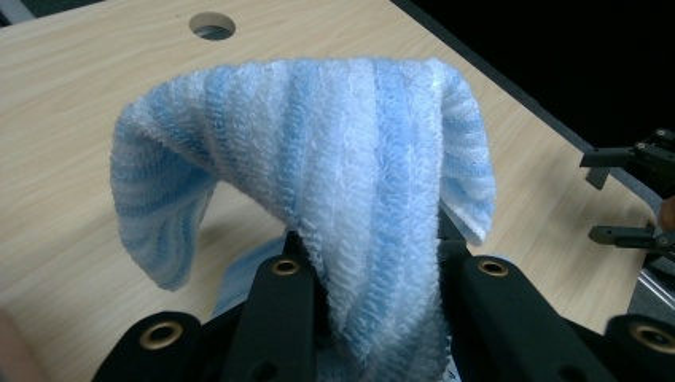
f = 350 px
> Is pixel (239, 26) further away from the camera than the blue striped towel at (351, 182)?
yes
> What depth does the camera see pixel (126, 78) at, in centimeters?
Close to 32.6 centimeters.
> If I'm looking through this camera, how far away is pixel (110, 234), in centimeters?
Pixel (110, 234) sits about 25.5 centimeters away.
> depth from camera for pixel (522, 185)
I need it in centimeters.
The camera is 38.0 centimeters from pixel (522, 185).
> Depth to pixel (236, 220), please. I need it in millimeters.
I'd estimate 282 millimeters.
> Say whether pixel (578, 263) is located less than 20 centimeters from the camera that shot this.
no
